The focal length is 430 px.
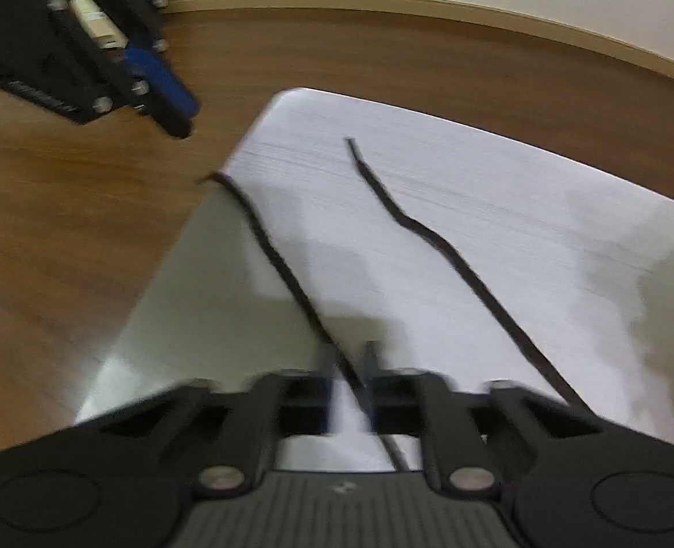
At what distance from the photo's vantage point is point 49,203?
126.2cm

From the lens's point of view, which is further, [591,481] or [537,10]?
[537,10]

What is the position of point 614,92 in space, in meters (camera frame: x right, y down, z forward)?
(0.998, -0.651, 1.205)

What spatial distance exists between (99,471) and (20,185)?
5.938 feet

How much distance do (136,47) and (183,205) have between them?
1080 mm

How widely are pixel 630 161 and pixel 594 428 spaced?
4.445ft

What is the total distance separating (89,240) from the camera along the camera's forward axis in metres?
1.162

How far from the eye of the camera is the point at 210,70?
4.732 ft

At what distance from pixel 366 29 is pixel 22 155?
1526 mm

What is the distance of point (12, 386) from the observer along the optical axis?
977 mm

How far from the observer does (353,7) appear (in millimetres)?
1539

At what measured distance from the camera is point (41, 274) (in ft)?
3.718

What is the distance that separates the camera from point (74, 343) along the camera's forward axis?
3.330 ft

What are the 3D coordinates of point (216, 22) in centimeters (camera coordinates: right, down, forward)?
(-55.0, -112.2, 162.9)

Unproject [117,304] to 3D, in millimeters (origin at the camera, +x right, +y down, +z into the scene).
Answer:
(-596, 85, 1057)

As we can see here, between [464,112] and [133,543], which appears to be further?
[464,112]

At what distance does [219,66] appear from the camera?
4.742ft

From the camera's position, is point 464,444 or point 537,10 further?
point 537,10

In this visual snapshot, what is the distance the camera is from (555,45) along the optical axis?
1.344m

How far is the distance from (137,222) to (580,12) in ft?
5.753

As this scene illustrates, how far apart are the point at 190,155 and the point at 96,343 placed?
0.635 meters

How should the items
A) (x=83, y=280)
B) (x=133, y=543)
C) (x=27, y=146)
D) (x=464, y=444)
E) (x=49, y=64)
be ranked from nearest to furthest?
(x=133, y=543) → (x=464, y=444) → (x=49, y=64) → (x=83, y=280) → (x=27, y=146)

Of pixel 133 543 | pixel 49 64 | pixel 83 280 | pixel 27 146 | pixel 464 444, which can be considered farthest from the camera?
pixel 27 146
